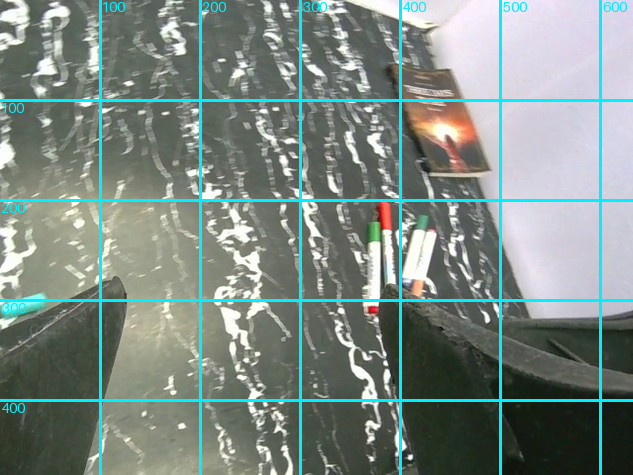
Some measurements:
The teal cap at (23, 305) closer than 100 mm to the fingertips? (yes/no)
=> no
